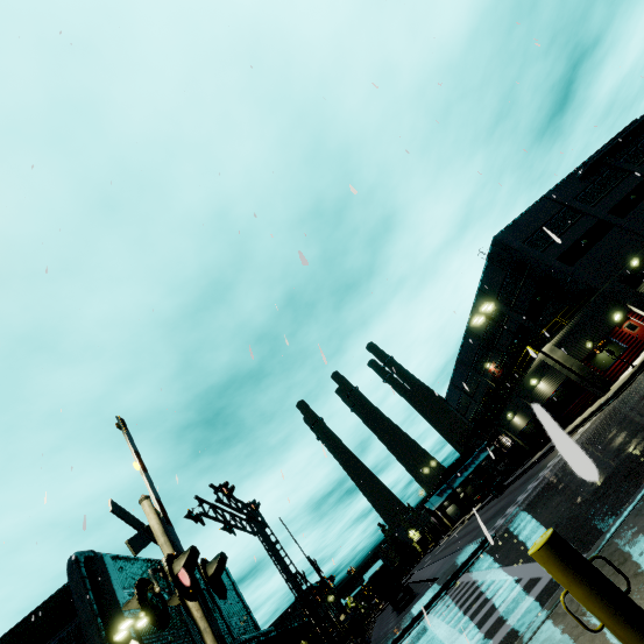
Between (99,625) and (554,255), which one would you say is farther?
(554,255)

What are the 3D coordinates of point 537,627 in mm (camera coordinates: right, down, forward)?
(2936, 4190, 5226)

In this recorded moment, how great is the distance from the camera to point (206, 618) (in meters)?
5.38

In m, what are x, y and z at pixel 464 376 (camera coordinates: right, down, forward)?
(21.87, 8.58, 59.05)

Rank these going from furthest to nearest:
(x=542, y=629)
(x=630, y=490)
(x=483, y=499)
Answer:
(x=483, y=499)
(x=630, y=490)
(x=542, y=629)

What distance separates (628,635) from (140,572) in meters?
35.0

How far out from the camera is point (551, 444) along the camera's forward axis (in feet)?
110

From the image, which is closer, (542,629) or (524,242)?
(542,629)

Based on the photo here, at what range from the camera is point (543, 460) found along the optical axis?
31.5m

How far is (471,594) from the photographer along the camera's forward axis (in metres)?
12.7

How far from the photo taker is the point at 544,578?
25.7 ft

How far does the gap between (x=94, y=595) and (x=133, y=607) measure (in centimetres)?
2642

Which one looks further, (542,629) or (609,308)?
(609,308)

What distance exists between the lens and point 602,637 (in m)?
3.82

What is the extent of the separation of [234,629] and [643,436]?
40724 millimetres

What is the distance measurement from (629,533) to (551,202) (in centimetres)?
4178

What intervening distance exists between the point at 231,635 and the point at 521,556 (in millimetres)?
35053

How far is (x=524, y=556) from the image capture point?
10.7 meters

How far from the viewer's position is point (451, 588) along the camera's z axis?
17544mm

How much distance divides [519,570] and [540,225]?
35.8m

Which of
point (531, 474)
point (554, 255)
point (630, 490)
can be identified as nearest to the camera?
point (630, 490)

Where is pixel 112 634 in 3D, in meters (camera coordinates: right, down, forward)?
(-12.92, 19.21, 22.00)

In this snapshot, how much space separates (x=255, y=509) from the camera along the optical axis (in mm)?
19173
